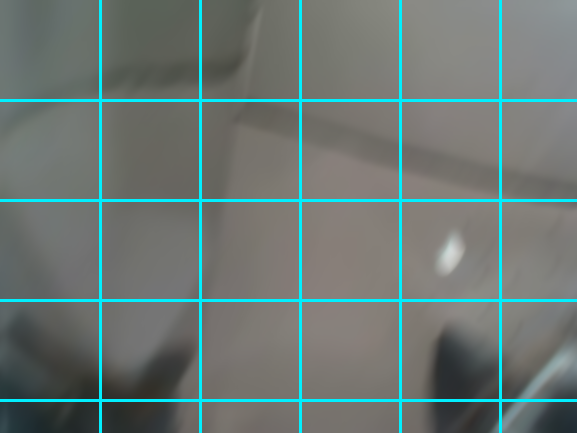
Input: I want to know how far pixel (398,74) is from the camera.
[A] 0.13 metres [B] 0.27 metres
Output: [B]
